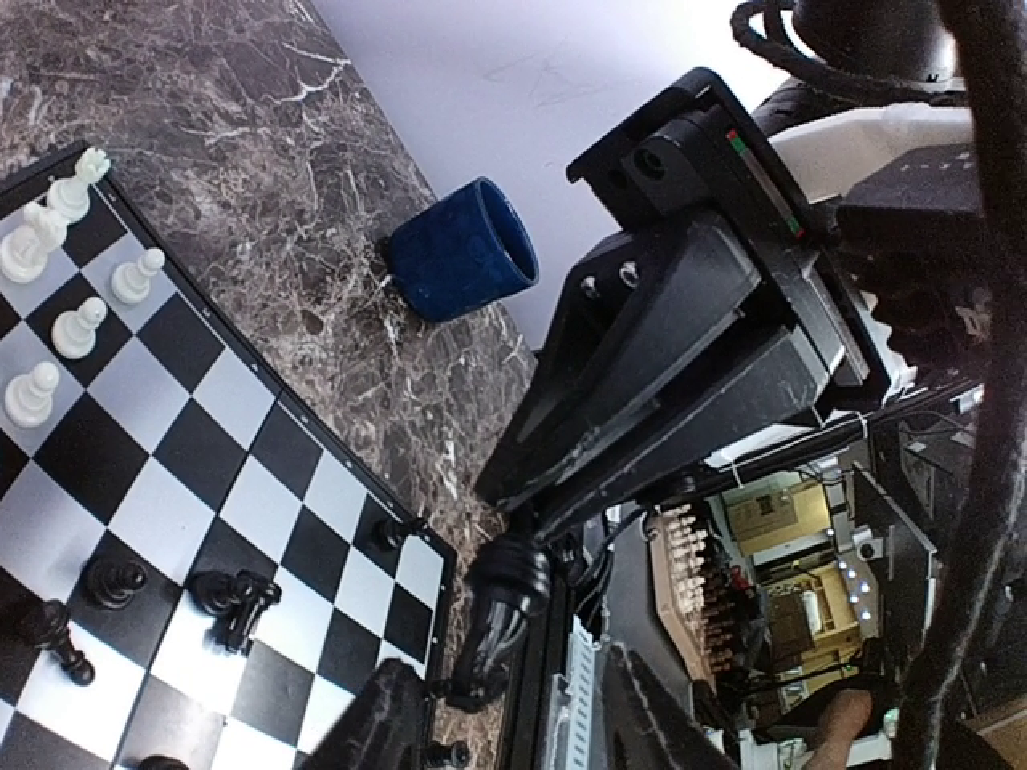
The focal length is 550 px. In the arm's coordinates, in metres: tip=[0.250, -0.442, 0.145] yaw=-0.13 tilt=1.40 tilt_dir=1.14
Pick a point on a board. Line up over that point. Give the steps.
Board: pixel (177, 457)
Where the gripper would land: (191, 701)
Gap right in the picture: about -0.033 m
Gap up in the picture: about 0.075 m
Picture right, in the arm's axes = (cos(yaw), sin(yaw)) = (cos(-0.13), sin(-0.13)) = (0.992, -0.130)
Picture up, in the arm's axes = (-sin(yaw), cos(yaw)) = (0.130, 0.992)
Move = gap right * picture right + gap up * picture up = -0.033 * (0.992, -0.130) + 0.075 * (0.130, 0.992) = (-0.023, 0.079) m
Target = tip + move = (0.250, -0.442) + (-0.023, 0.079) = (0.227, -0.363) m
Length of the move = sqrt((-0.023)^2 + 0.079^2) = 0.082 m
Lined up already (within 0.02 m)? 0.082 >= 0.02, so no
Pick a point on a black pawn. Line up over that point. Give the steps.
Black pawn: pixel (113, 581)
Where the gripper would land: (191, 701)
Gap right in the picture: about -0.040 m
Gap up in the picture: about 0.021 m
Picture right, in the arm's axes = (cos(yaw), sin(yaw)) = (cos(-0.13), sin(-0.13)) = (0.992, -0.130)
Picture up, in the arm's axes = (-sin(yaw), cos(yaw)) = (0.130, 0.992)
Move = gap right * picture right + gap up * picture up = -0.040 * (0.992, -0.130) + 0.021 * (0.130, 0.992) = (-0.037, 0.026) m
Target = tip + move = (0.250, -0.442) + (-0.037, 0.026) = (0.213, -0.416) m
Length of the move = sqrt((-0.037)^2 + 0.026^2) = 0.045 m
Lined up already (within 0.02 m)? 0.045 >= 0.02, so no
